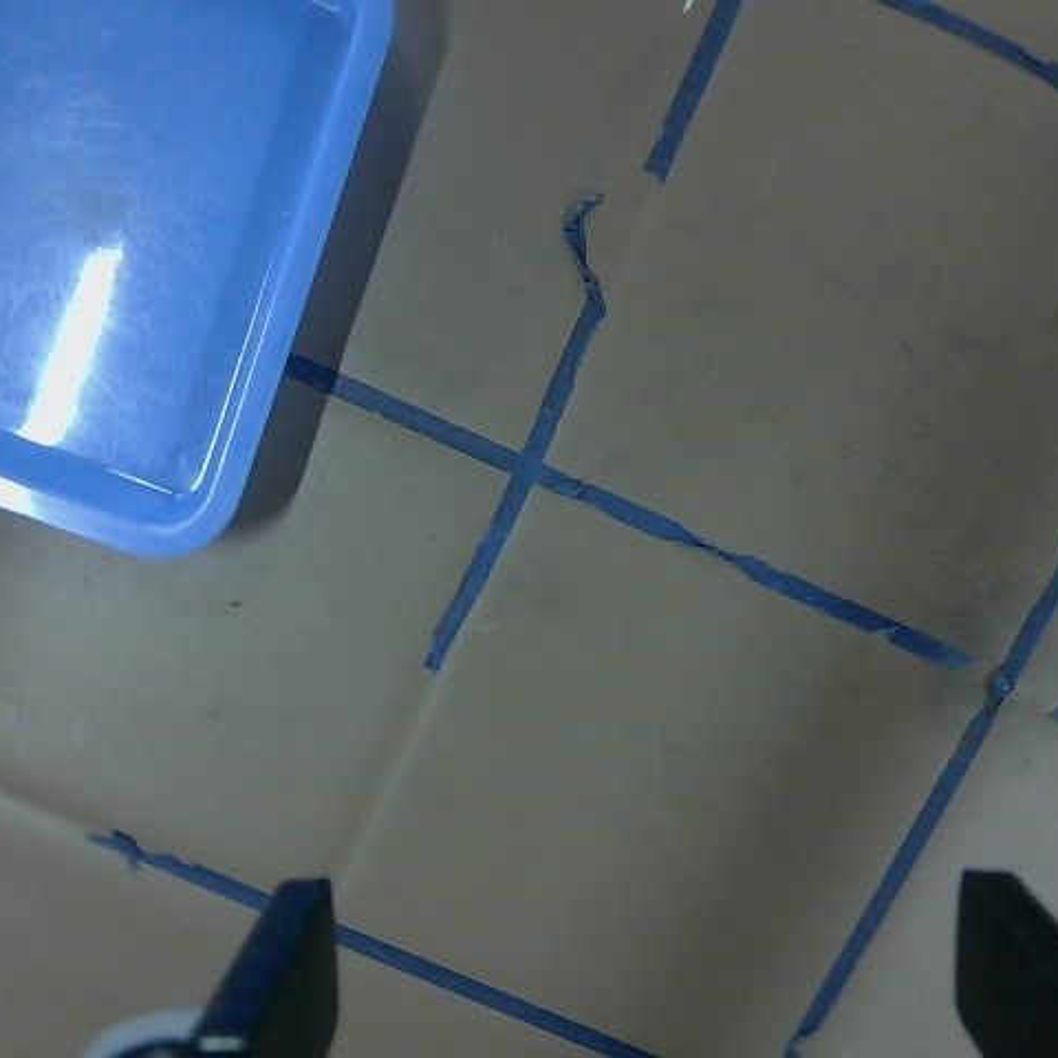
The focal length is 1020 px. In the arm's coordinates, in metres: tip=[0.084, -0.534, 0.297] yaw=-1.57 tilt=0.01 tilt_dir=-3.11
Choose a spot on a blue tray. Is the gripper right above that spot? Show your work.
Blue tray: at (98, 181)
Where the gripper would land: (594, 592)
Gap right in the picture: about -0.207 m
Gap up in the picture: about 0.180 m
Picture right, in the arm's axes = (cos(yaw), sin(yaw)) = (cos(-1.57), sin(-1.57)) = (0.001, -1.000)
Picture up, in the arm's axes = (-sin(yaw), cos(yaw)) = (1.000, 0.001)
Move = gap right * picture right + gap up * picture up = -0.207 * (0.001, -1.000) + 0.180 * (1.000, 0.001) = (0.180, 0.207) m
Target = tip + move = (0.084, -0.534) + (0.180, 0.207) = (0.264, -0.327) m
Length of the move = sqrt(0.180^2 + 0.207^2) = 0.274 m
Lined up (within 0.02 m)? 0.274 >= 0.02, so no
